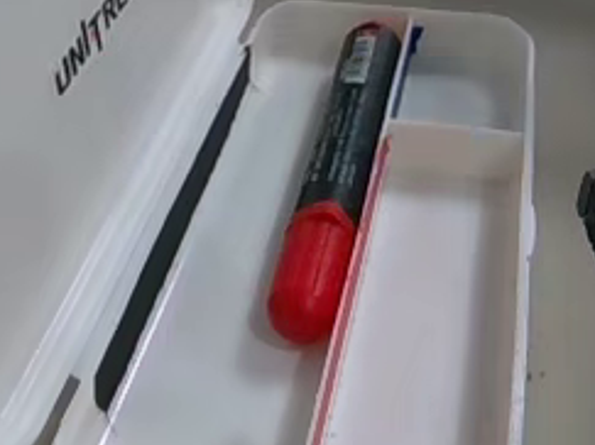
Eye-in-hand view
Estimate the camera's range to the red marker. Seen from the camera, the red marker lies at a depth of 22.5 cm.
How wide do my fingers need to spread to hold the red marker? Measured across, the red marker comes to 1.5 cm.
